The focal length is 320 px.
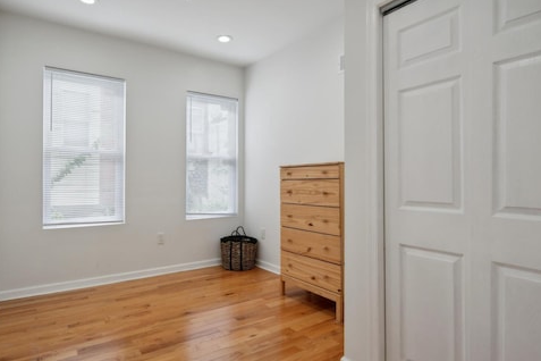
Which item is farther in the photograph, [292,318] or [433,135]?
[292,318]

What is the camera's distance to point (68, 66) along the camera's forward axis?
3.11m

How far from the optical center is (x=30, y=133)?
2.90 metres

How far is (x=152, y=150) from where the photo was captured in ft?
11.9

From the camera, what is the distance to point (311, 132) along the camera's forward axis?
3473 millimetres

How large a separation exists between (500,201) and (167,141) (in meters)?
3.25

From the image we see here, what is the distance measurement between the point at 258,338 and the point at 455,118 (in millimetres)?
1773

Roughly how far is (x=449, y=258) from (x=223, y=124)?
10.9 feet

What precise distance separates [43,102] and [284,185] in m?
2.46

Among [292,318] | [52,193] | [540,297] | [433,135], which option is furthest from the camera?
[52,193]

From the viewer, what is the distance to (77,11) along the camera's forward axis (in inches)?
113

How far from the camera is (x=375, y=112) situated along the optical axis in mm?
1720

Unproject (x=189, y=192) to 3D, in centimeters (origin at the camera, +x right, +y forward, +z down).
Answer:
(-102, 398, 15)

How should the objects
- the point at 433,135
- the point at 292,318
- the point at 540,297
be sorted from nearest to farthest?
the point at 540,297
the point at 433,135
the point at 292,318

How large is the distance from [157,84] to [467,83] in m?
3.18

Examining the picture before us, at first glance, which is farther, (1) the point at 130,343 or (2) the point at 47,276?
(2) the point at 47,276

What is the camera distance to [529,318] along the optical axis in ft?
4.15

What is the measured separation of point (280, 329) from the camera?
7.72ft

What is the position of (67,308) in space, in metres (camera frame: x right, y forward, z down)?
(-1.73, 2.62, 1.09)

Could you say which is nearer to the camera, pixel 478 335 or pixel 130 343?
pixel 478 335

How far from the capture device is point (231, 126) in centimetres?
437

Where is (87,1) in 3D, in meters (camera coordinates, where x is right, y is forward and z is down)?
(-1.58, 2.70, -1.54)

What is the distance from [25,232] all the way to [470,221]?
11.3 ft
